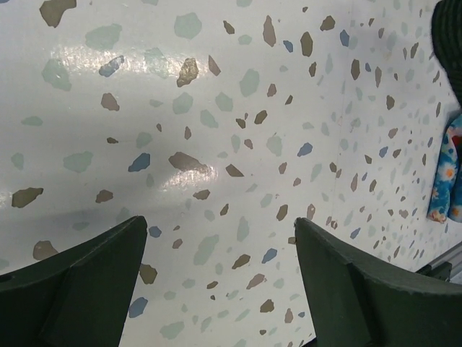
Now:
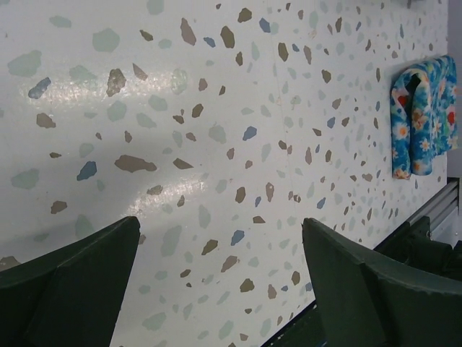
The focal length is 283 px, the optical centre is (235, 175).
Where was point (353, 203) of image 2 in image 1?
[384, 238]
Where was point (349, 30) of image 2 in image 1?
[423, 57]
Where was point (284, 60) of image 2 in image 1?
[355, 78]
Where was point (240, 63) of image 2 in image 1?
[312, 74]
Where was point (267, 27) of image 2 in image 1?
[346, 41]
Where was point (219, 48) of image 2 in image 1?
[296, 55]
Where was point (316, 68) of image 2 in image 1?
[382, 92]
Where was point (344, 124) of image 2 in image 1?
[395, 156]
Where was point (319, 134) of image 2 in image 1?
[369, 161]
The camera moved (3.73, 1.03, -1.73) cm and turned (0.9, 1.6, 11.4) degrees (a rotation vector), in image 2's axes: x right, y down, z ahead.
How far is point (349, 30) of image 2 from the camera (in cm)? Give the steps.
Same point in image 1: (423, 57)
Lens distortion: small
With the camera's turn undone = (423, 57) rotated by (-0.9, -1.6, -11.4) degrees = (385, 31)
Parallax in x = 385 - 349 = 36 px
Pixels from centre = 385 - 235 = 150 px
Depth = (focal length * move right - pixels from centre * move ahead) / parallax = (283 * 3.73 - 150 * (-1.73)) / 36 = (1055.59 - (-259.5)) / 36 = 1315.09 / 36 = 36.5 cm
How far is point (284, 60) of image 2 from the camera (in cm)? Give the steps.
Same point in image 1: (355, 78)
Lens distortion: small
With the camera's turn undone = (355, 78) rotated by (-0.9, -1.6, -11.4) degrees = (325, 63)
Parallax in x = 325 - 284 = 41 px
Pixels from centre = 325 - 235 = 90 px
Depth = (focal length * move right - pixels from centre * move ahead) / parallax = (283 * 3.73 - 90 * (-1.73)) / 41 = (1055.59 - (-155.7)) / 41 = 1211.29 / 41 = 29.5 cm
